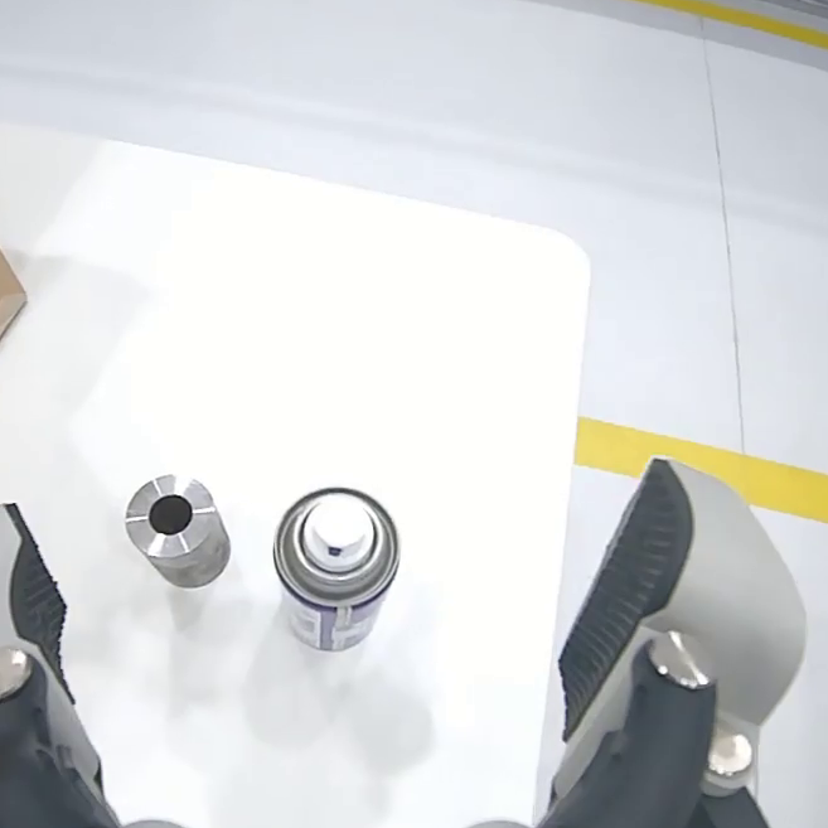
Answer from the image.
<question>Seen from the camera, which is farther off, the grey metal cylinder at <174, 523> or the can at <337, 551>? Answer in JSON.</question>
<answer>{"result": "grey metal cylinder"}</answer>
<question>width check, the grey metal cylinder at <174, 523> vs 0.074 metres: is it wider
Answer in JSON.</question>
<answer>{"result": false}</answer>
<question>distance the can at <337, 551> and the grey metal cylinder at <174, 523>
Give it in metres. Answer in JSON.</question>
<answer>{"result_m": 0.086}</answer>
